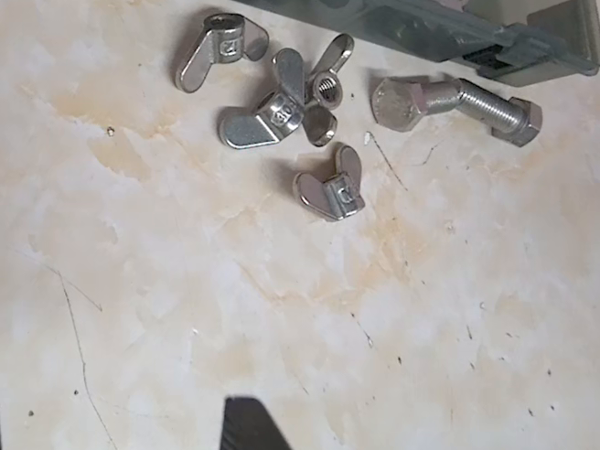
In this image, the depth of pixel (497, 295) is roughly 38.2 cm.
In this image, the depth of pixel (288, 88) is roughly 29.0 cm.
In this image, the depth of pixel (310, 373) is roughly 29.5 cm.
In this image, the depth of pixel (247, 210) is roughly 28.3 cm.
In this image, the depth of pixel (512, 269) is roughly 39.4 cm.
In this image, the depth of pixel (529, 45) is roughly 35.2 cm.
